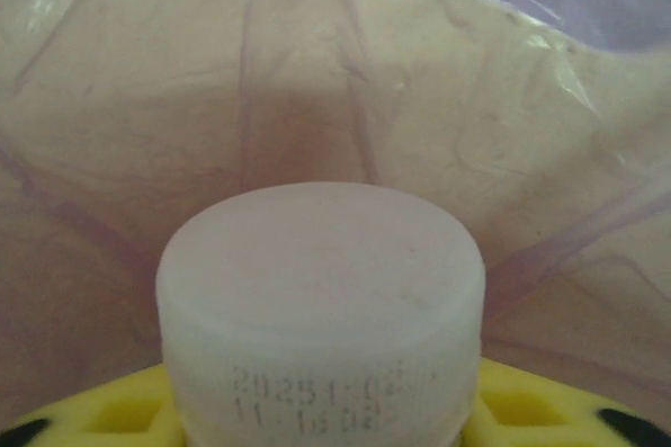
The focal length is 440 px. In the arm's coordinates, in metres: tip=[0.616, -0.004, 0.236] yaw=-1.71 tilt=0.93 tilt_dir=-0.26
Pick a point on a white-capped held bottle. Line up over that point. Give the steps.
White-capped held bottle: pixel (321, 298)
Where the gripper would land: (322, 368)
Error right in the picture: about -0.007 m
Error up in the picture: about 0.004 m
Picture right, in the arm's axes = (cos(yaw), sin(yaw)) = (cos(-1.71), sin(-1.71)) = (-0.139, -0.990)
Picture up, in the arm's axes = (-sin(yaw), cos(yaw)) = (0.990, -0.139)
Move = error right * picture right + error up * picture up = -0.007 * (-0.139, -0.990) + 0.004 * (0.990, -0.139) = (0.005, 0.006) m
Target = tip + move = (0.616, -0.004) + (0.005, 0.006) = (0.621, 0.002) m
Length of the move = sqrt(0.005^2 + 0.006^2) = 0.008 m
Lined up before moving (within 0.02 m)? 0.008 < 0.02, so yes
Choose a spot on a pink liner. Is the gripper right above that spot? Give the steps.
Pink liner: pixel (289, 73)
Where the gripper would land: (322, 368)
Error right in the picture: about -0.007 m
Error up in the picture: about 0.088 m
Picture right, in the arm's axes = (cos(yaw), sin(yaw)) = (cos(-1.71), sin(-1.71)) = (-0.139, -0.990)
Picture up, in the arm's axes = (-sin(yaw), cos(yaw)) = (0.990, -0.139)
Move = error right * picture right + error up * picture up = -0.007 * (-0.139, -0.990) + 0.088 * (0.990, -0.139) = (0.088, -0.005) m
Target = tip + move = (0.616, -0.004) + (0.088, -0.005) = (0.704, -0.009) m
Length of the move = sqrt(0.088^2 + (-0.005)^2) = 0.088 m
Lined up (within 0.02 m)? 0.088 >= 0.02, so no
